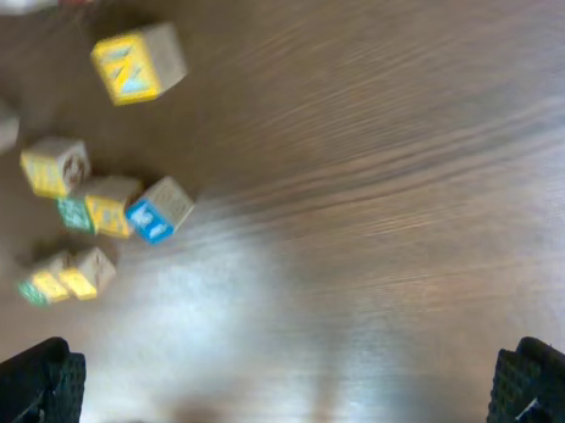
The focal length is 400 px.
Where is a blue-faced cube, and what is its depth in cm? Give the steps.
Location: (156, 213)
Edges: (137, 232), (183, 190)
Size in the image = √((183 − 137)² + (232 − 190)²) = 62 px
True size ≈ 4.4 cm
Depth = focal length × true size ÷ size in the image = 400 × 4.4 ÷ 62 = 28.4 cm
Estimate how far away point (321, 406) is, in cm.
41.6
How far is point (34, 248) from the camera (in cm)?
40.6
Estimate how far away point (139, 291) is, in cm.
39.3
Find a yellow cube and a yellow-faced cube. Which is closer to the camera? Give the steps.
Yellow cube: at (138, 56), depth ≈ 19.9 cm
Yellow-faced cube: at (54, 162), depth ≈ 27.1 cm
Comparison: 19.9 < 27.1
Closer to the camera: yellow cube
